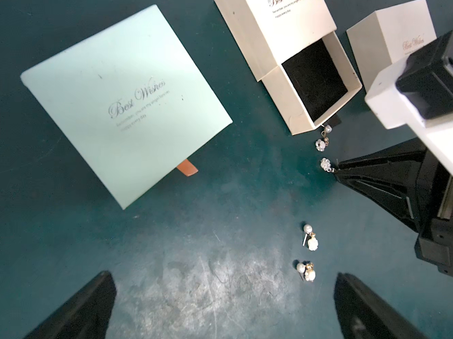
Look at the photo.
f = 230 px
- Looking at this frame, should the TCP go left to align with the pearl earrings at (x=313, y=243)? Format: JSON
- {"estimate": false}
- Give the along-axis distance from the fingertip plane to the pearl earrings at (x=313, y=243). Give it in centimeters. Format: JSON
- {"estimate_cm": 10.1}
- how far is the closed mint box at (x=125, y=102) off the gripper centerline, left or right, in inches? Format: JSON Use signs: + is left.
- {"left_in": 2.4}
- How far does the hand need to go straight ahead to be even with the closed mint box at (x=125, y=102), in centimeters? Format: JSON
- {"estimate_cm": 7.6}
